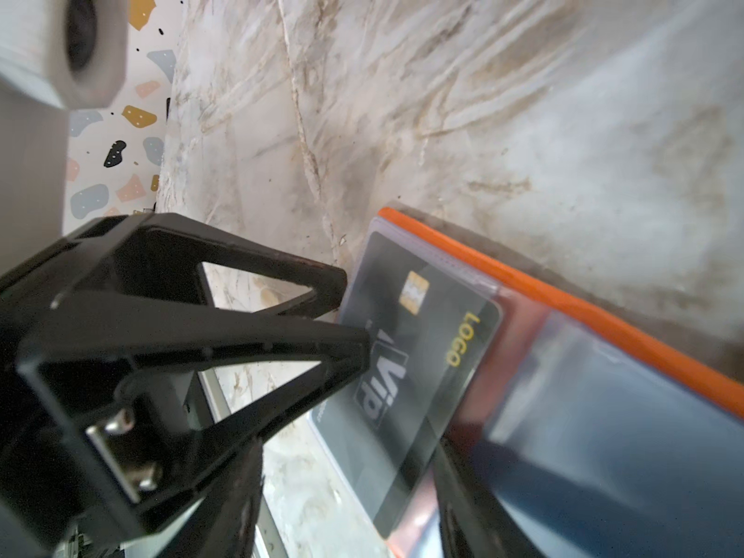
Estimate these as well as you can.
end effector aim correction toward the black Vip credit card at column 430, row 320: 2.6 centimeters right and 3.4 centimeters up
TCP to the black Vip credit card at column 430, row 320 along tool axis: 1.6 centimeters
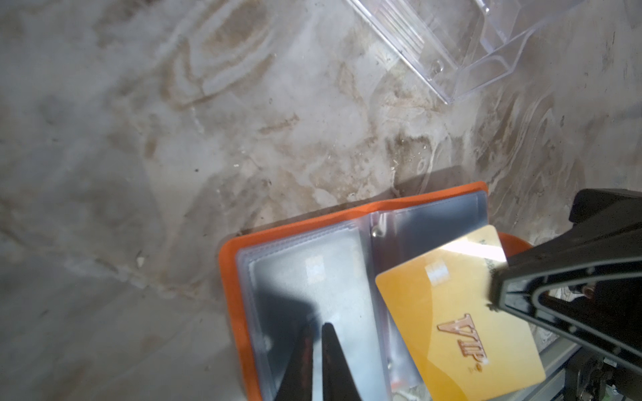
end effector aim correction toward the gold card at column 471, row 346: 7.4 centimeters right and 1.3 centimeters down
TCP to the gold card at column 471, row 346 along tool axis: 0.6 centimeters
